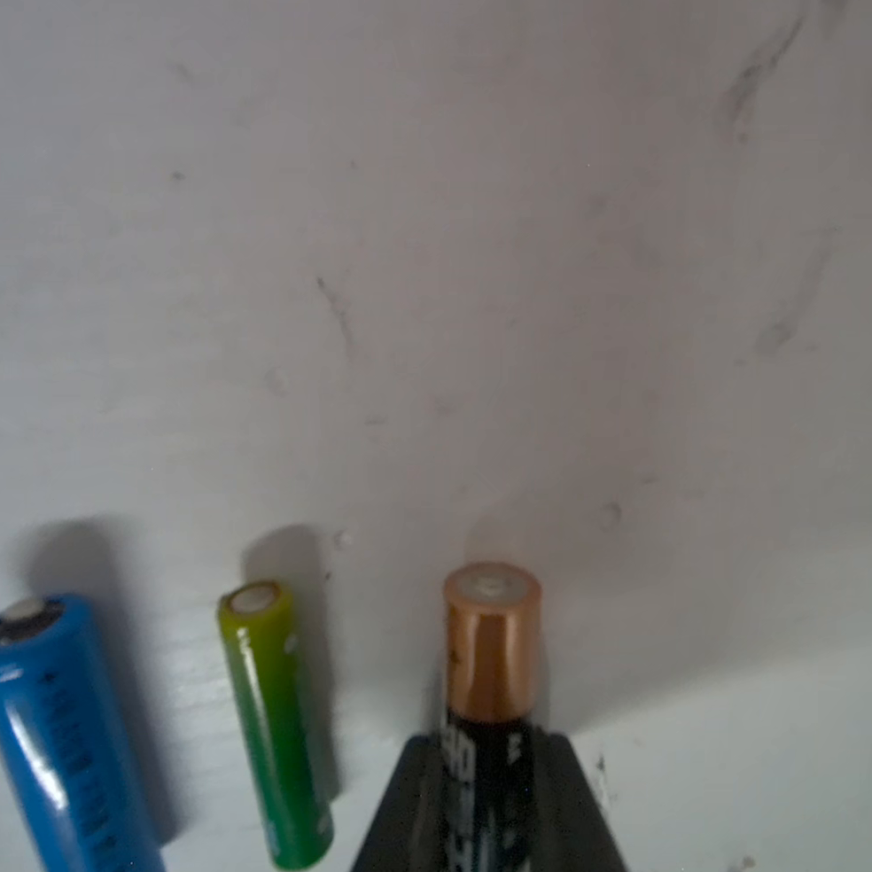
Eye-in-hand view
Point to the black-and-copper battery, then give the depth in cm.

(489, 664), 7.9 cm

